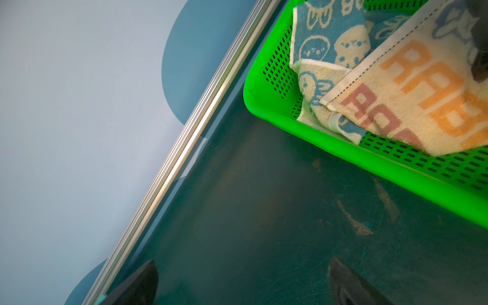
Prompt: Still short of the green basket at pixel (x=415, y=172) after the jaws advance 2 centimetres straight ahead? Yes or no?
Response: yes

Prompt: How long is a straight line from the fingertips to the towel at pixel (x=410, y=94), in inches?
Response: Something like 10 inches.

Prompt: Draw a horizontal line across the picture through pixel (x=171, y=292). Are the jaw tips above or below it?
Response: In the picture, the jaw tips are above pixel (x=171, y=292).

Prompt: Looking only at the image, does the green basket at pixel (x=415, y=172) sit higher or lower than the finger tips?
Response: The green basket at pixel (x=415, y=172) is higher in the image.

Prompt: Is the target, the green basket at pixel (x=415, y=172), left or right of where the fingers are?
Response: Going by the photo, right.

